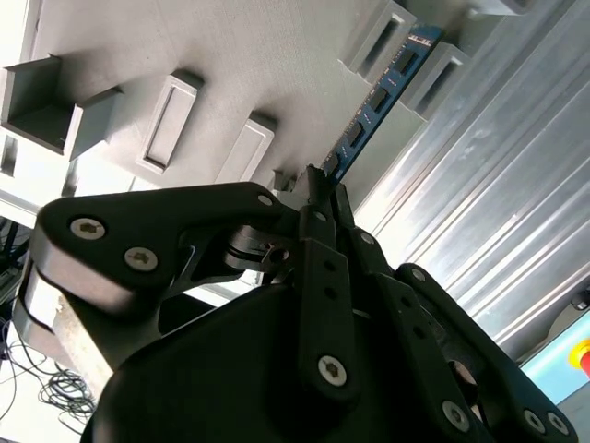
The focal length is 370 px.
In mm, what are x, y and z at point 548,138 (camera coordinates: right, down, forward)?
(158, -49, 224)

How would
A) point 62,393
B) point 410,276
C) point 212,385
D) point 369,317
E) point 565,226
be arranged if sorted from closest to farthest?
point 212,385 → point 369,317 → point 410,276 → point 565,226 → point 62,393

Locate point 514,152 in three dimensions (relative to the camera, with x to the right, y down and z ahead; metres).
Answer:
(0.140, -0.042, 0.229)

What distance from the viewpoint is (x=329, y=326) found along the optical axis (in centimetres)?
7.7

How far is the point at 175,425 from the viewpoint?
0.175 ft

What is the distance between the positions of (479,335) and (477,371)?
11mm

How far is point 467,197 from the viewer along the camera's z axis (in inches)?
9.67

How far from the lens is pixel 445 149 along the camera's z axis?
0.23m

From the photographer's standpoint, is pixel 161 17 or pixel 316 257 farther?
pixel 161 17

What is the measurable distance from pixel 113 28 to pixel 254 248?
0.517 feet

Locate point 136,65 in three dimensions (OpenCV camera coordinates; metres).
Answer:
(-0.087, -0.085, 0.200)

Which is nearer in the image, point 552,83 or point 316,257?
point 316,257

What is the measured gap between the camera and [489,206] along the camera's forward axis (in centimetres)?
24.9

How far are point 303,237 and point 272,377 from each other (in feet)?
0.15

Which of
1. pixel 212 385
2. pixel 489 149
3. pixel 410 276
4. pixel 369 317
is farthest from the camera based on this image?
pixel 489 149

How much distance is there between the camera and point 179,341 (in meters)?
0.07

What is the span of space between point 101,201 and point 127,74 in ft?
0.49

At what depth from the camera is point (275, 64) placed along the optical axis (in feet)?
0.65

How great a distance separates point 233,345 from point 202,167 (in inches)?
6.97

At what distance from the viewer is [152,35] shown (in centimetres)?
19.2

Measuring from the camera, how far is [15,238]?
1.03 m

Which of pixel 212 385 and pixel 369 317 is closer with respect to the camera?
pixel 212 385

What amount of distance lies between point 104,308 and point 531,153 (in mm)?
252
